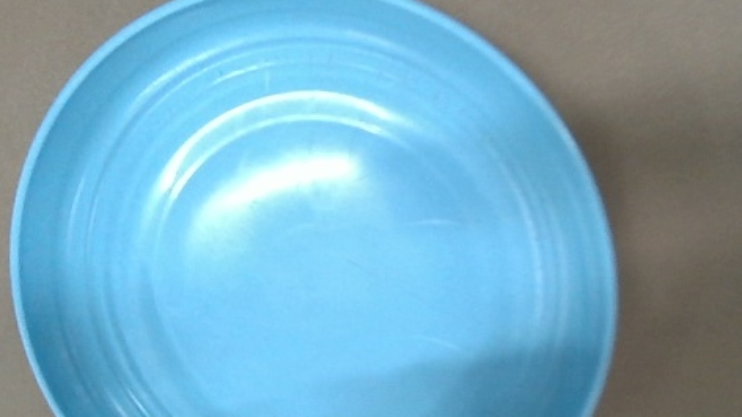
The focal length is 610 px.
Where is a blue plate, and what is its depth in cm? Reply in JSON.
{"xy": [307, 214], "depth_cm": 21.0}
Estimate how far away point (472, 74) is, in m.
0.180
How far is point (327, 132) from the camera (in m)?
0.202
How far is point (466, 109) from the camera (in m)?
0.190
